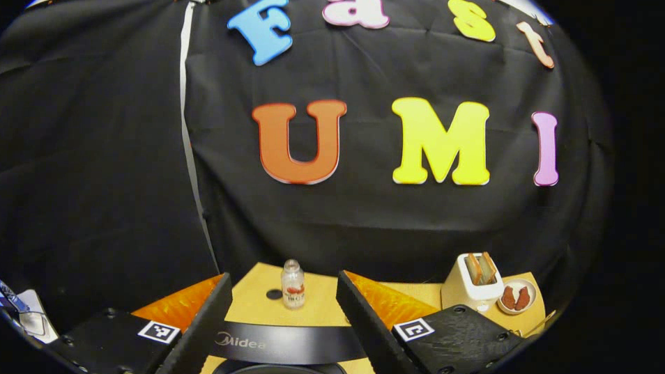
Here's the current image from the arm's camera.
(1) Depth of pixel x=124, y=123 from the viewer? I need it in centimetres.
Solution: 44.4 cm
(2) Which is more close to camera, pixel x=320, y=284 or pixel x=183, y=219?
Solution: pixel x=320, y=284
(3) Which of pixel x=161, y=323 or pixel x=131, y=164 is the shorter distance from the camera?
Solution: pixel x=161, y=323
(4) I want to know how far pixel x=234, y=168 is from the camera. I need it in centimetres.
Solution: 70.8 cm
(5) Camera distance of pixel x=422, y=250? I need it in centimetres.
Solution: 65.3 cm
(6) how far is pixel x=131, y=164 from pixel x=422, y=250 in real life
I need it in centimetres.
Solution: 100.4 cm
